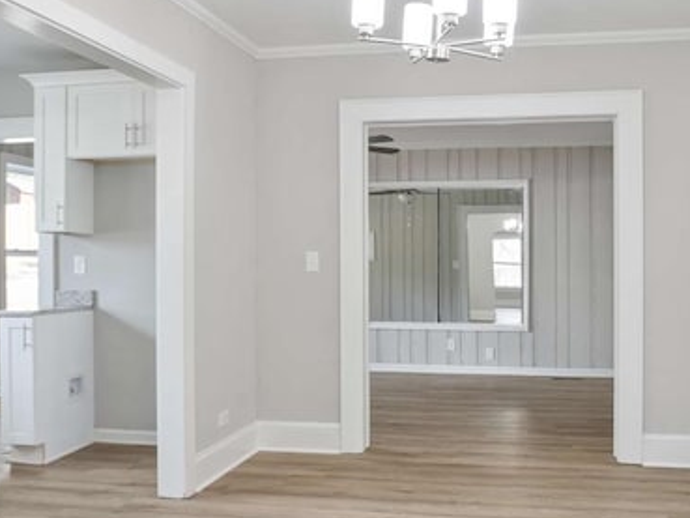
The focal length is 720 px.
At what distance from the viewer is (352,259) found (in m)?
4.66

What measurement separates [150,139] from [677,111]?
10.7ft

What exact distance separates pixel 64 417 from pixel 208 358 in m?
1.31

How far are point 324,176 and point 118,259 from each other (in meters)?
1.56

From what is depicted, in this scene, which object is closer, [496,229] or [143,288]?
[143,288]

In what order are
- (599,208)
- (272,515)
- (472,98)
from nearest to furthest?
(272,515), (472,98), (599,208)

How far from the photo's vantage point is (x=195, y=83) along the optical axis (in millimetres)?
4029

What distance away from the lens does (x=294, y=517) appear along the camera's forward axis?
348 centimetres

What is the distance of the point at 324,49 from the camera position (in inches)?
185

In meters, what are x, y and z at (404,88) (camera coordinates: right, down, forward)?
(0.39, -1.08, 4.63)

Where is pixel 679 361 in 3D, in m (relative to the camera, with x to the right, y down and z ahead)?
(2.02, 0.62, 4.22)

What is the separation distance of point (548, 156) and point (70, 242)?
4994mm

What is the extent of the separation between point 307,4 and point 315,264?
1613 mm

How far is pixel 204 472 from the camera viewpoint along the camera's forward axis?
13.3ft

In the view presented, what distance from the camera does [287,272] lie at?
4.79m

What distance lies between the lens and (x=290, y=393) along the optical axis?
4.77m

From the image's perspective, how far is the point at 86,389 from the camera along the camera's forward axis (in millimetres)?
5042

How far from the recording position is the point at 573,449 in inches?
183

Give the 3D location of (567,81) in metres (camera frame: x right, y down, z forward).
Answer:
(1.37, -1.09, 4.40)

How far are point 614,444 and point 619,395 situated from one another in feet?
1.25

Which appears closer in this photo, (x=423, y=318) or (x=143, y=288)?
(x=143, y=288)

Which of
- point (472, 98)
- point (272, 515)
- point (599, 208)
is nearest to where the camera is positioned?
point (272, 515)

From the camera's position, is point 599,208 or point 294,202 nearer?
point 294,202
